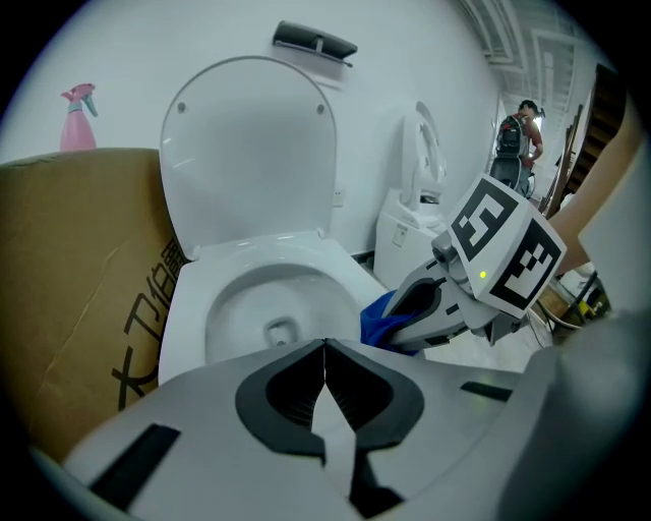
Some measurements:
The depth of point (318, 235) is 390 millimeters.
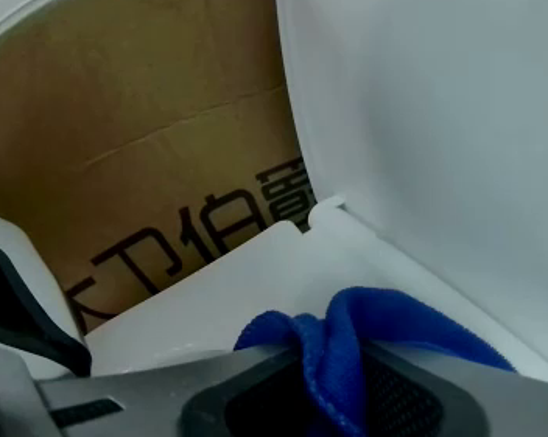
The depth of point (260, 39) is 172 millimeters.
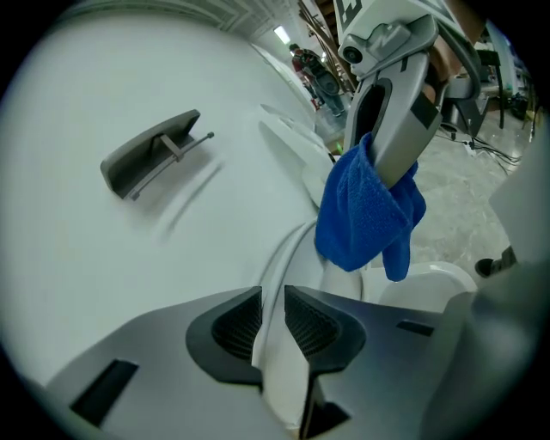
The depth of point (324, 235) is 134 millimeters.
